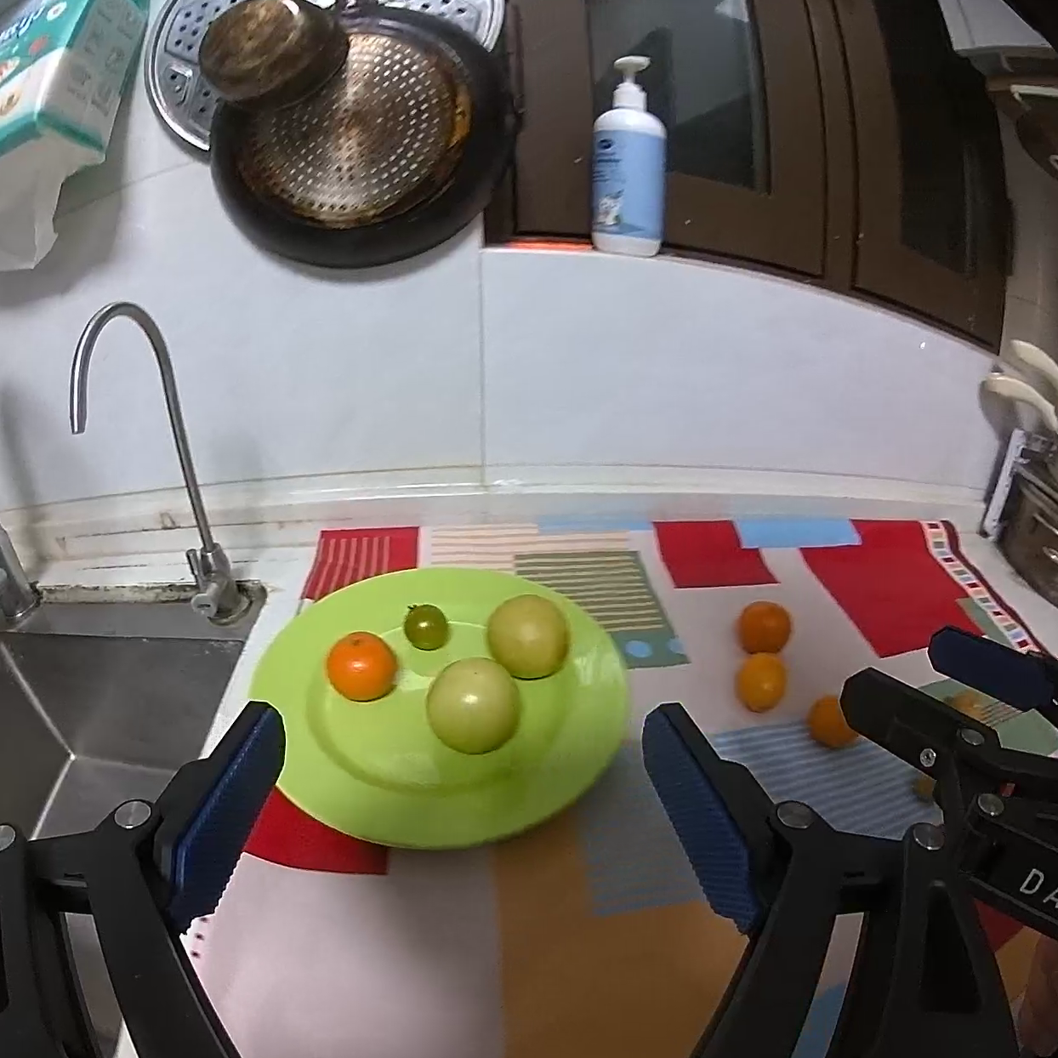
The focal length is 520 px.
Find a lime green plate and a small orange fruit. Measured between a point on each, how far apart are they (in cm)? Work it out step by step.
Lime green plate: at (367, 768), depth ~ 25.4 cm
Small orange fruit: at (363, 668), depth ~ 28.2 cm
Gap in the image plane ~ 4.9 cm
Depth gap = 28.2 - 25.4 = 2.8 cm
Total distance = sqrt(gap in the image plane**2 + depth gap**2) = sqrt(4.9**2 + 2.8**2) = 5.6 cm
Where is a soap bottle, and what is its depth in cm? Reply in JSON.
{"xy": [628, 134], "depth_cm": 28.4}
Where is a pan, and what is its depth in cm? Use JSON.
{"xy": [372, 168], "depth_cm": 26.8}
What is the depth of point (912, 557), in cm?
39.8
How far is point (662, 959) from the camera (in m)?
0.163
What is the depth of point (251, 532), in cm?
45.2
